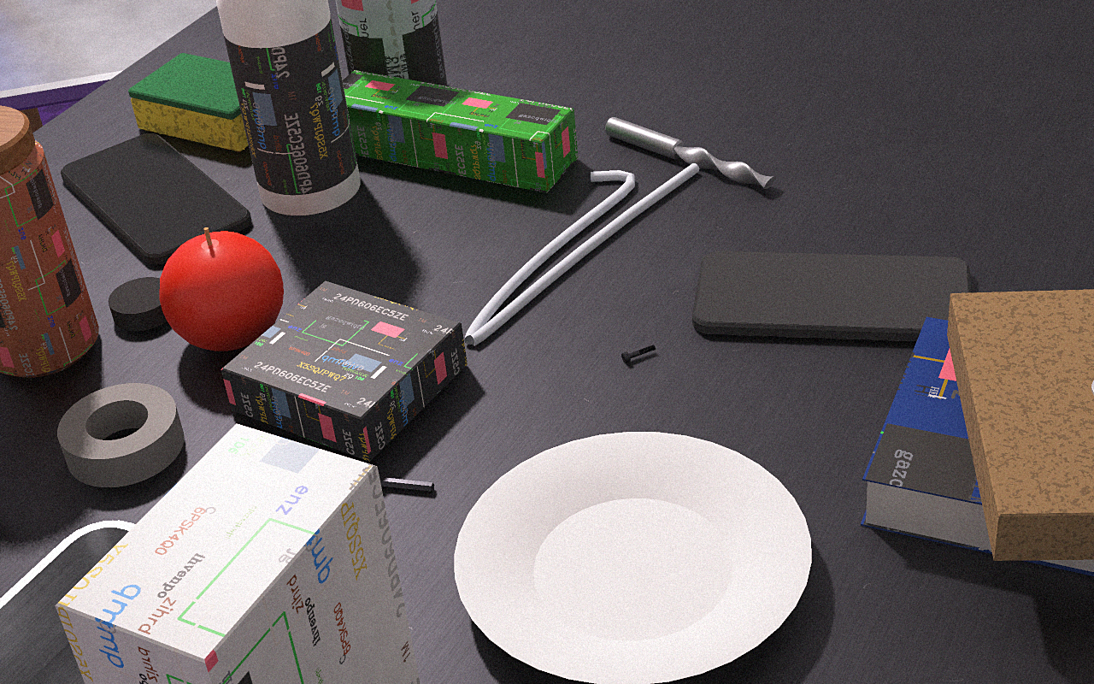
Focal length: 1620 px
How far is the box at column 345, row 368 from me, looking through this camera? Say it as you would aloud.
Eight hundred thirty-two millimetres

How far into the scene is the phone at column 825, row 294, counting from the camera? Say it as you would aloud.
Eight hundred eighty-three millimetres

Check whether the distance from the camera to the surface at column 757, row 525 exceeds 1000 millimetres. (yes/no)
No

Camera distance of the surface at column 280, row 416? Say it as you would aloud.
Eight hundred thirty-seven millimetres

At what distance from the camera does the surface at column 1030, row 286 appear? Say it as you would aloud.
Eight hundred eighty-seven millimetres

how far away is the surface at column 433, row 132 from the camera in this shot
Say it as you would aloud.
One thousand twenty millimetres

